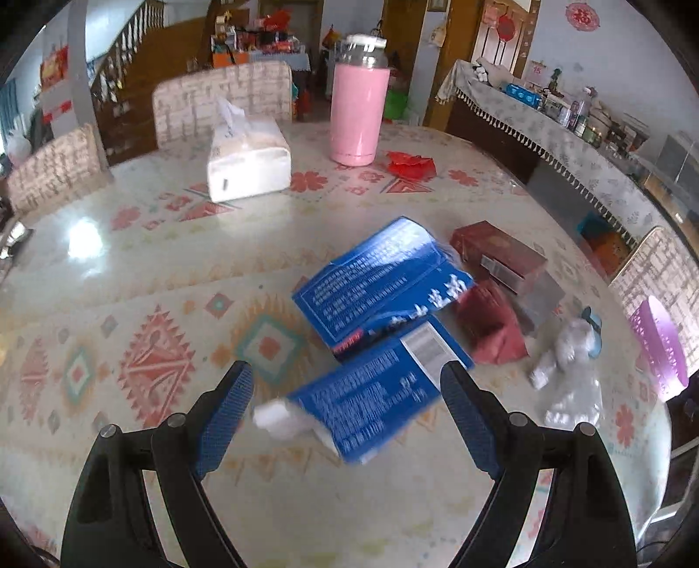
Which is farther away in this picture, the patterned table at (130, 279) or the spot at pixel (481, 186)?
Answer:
the spot at pixel (481, 186)
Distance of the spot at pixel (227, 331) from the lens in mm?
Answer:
182 millimetres
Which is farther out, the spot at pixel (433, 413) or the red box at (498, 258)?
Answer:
the red box at (498, 258)
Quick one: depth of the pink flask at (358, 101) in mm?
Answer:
266 millimetres
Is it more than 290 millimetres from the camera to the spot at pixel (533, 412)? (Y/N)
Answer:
N
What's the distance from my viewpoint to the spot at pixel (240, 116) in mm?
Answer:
263 millimetres
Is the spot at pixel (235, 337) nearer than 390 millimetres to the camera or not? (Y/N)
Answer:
Y
